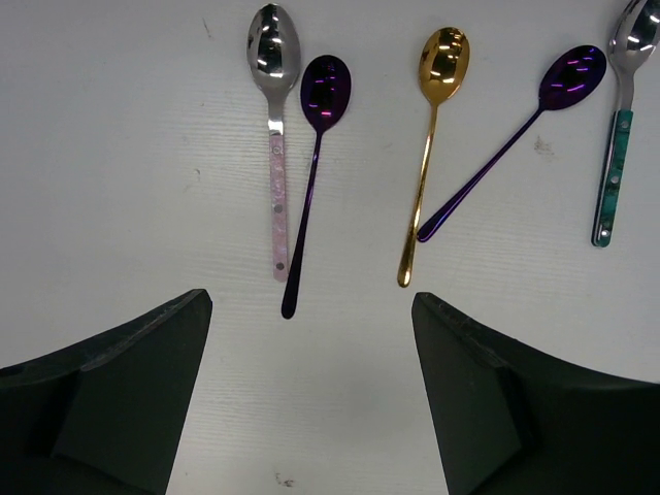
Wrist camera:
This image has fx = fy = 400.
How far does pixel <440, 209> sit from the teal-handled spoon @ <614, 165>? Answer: 15.0cm
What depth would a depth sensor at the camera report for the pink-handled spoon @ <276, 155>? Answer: 31.8cm
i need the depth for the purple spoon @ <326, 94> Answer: 30.6cm
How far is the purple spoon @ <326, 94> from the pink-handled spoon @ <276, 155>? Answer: 6.0cm
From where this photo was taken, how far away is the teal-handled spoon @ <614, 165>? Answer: 33.2cm
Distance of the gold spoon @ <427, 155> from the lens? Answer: 33.0cm
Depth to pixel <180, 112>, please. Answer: 32.1cm
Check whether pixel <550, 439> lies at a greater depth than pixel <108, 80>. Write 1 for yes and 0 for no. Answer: 0
